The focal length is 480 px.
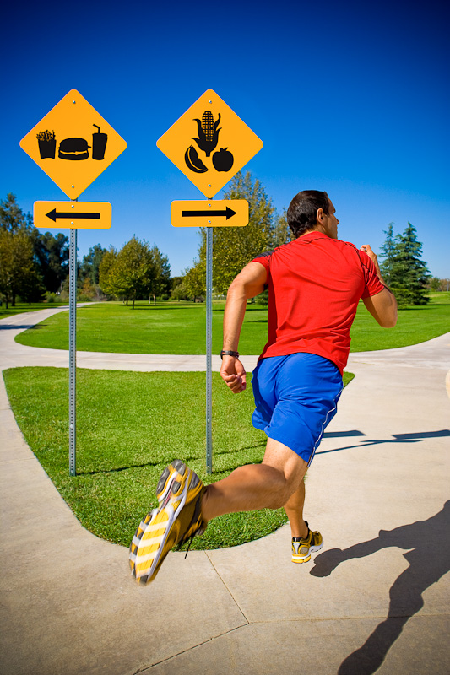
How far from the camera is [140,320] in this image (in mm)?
32719

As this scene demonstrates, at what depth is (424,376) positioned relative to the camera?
9.54m

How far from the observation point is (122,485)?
13.1 feet

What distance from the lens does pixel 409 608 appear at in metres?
2.34

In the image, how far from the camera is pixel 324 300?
2307 mm

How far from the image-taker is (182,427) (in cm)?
596

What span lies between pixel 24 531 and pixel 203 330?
20.3 meters

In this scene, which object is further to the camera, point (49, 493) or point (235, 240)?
point (235, 240)

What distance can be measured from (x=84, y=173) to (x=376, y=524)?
3407 millimetres

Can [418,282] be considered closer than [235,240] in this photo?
No

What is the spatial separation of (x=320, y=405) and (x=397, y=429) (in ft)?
13.2

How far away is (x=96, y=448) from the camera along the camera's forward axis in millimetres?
5078

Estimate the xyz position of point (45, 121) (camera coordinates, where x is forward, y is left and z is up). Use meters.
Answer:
(3.77, 1.41, 1.70)

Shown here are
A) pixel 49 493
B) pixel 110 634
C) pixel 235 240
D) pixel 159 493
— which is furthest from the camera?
pixel 235 240

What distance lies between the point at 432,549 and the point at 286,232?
4993 centimetres

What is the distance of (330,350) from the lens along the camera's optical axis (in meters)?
2.23

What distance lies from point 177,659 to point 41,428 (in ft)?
14.4

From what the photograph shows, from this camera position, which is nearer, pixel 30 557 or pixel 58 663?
pixel 58 663

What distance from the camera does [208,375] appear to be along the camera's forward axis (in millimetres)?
4090

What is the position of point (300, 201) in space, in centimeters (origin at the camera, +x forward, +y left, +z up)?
(262, -41, 75)

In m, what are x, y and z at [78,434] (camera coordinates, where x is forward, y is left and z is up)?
(5.66, 1.73, -1.14)

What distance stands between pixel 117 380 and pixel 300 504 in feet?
23.3

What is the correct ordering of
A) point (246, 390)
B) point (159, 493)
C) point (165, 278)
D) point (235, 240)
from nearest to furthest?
point (159, 493)
point (246, 390)
point (235, 240)
point (165, 278)
